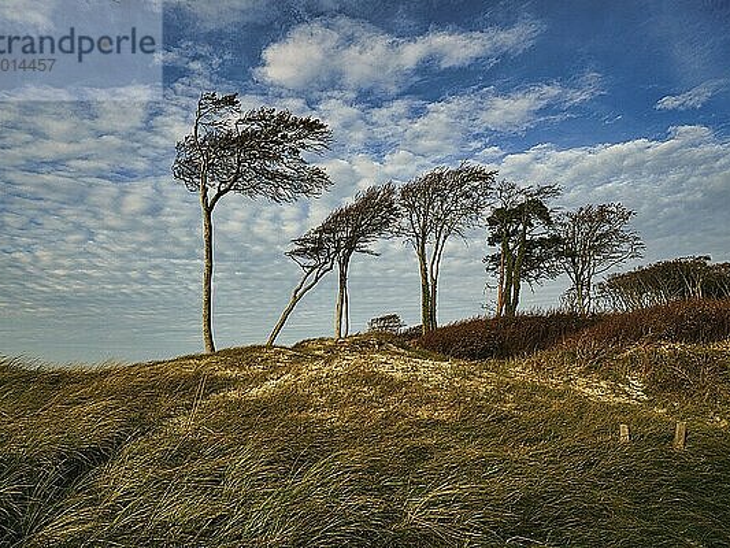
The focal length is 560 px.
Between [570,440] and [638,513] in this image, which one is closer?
[638,513]

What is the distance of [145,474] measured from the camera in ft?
13.7

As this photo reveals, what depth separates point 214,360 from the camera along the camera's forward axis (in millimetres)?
9987

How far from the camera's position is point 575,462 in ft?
16.5

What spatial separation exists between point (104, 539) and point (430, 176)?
17959 millimetres

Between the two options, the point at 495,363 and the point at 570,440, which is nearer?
the point at 570,440

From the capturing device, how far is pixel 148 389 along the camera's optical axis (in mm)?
7010

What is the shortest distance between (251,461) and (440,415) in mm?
2744

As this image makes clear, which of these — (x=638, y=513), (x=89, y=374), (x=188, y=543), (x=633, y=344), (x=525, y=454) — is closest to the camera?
(x=188, y=543)

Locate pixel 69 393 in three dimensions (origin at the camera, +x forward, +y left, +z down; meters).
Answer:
(6.57, 3.46, 1.40)

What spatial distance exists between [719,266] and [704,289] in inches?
127

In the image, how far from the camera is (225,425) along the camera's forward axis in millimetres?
5443

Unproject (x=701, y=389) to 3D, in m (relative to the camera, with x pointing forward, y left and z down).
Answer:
(8.36, -5.04, 1.73)

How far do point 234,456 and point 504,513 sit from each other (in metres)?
2.12

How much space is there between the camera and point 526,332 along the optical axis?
42.2 ft

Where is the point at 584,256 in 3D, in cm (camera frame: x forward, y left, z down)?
(2404, -942, -74)

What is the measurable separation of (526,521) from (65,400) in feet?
16.2

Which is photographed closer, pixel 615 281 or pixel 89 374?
pixel 89 374

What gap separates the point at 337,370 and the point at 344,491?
477 cm

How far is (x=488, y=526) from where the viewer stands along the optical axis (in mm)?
3831

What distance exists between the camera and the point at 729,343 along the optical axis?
33.8 feet

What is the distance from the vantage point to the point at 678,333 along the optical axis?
11032 mm

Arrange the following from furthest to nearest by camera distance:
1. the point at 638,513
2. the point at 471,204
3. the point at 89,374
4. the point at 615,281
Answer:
the point at 615,281, the point at 471,204, the point at 89,374, the point at 638,513
